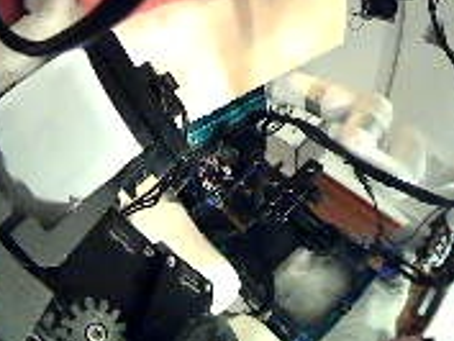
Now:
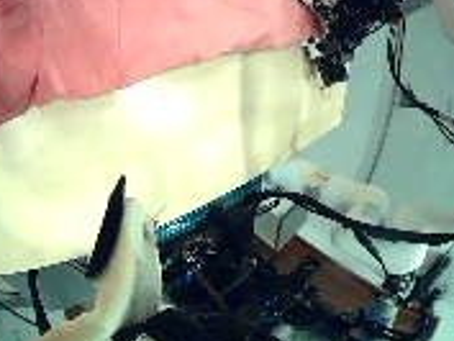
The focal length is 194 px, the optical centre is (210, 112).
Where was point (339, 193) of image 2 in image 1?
[339, 100]
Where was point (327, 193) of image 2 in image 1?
[326, 102]
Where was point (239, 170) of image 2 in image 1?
[236, 80]
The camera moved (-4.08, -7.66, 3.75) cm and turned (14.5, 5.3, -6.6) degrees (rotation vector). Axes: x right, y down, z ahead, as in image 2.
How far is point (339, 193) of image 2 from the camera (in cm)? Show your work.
In image 1: (339, 100)
Lens distortion: too large to triangulate
Estimated depth ≈ 36.5 cm
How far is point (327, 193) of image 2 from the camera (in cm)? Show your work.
In image 1: (326, 102)
Lens distortion: too large to triangulate
Estimated depth ≈ 38.5 cm
